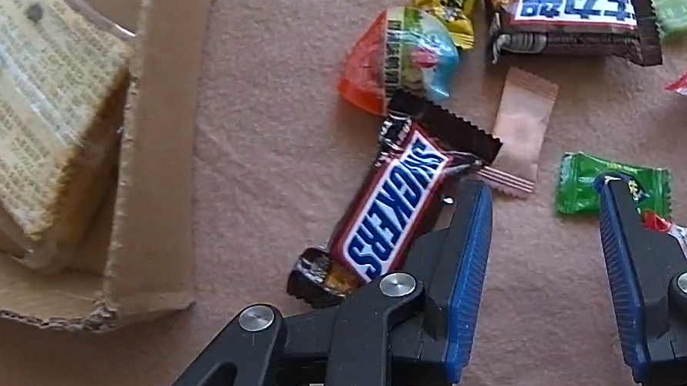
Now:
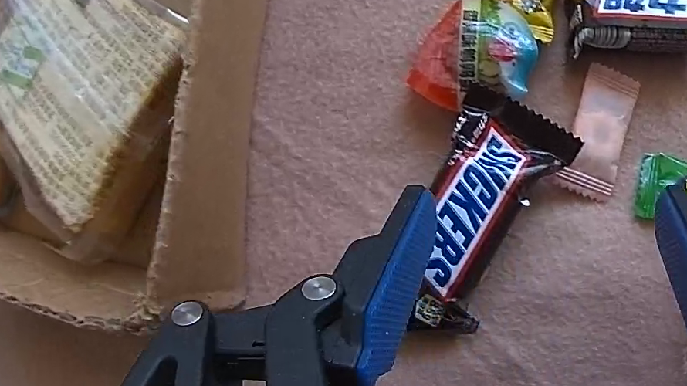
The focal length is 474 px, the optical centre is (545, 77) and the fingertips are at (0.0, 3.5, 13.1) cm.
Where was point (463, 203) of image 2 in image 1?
[390, 202]
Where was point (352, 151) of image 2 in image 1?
[288, 156]
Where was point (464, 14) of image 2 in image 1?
[388, 23]
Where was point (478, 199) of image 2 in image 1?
[404, 198]
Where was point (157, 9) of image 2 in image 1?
[106, 24]
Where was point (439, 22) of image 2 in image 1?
[367, 31]
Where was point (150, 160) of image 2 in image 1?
[103, 168]
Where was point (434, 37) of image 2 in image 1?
[362, 46]
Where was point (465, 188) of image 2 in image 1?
[391, 188]
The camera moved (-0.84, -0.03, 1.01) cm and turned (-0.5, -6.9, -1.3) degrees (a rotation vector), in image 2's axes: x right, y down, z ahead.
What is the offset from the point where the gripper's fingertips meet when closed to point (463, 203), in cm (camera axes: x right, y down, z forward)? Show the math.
In image 1: (390, 202)
Lens distortion: too large to triangulate
Depth by eye ≈ 13.6 cm
Right of the camera = (x − centre x) × depth / focal length = (463 − 545) × 13.6 / 474 = -2.4 cm
Down from the camera = (y − centre y) × depth / focal length = (203 − 77) × 13.6 / 474 = 3.6 cm
From the fingertips = (right, down, depth) − fingertips = (-2.4, 3.6, 13.6) − (0.0, 3.5, 13.1) = (-2.4, 0.1, 0.5) cm
Is that point where the fingertips would close? maybe
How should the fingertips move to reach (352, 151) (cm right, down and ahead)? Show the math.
In image 1: (288, 156)
Lens distortion: too large to triangulate
Depth by eye ≈ 15.3 cm
Right of the camera ≈ -6.7 cm
Down from the camera ≈ 2.6 cm
From the fingertips = (right, down, depth) − fingertips = (-6.7, 2.6, 15.3) − (0.0, 3.5, 13.1) = (-6.7, -0.9, 2.2) cm
Is that point where the fingertips would close? no
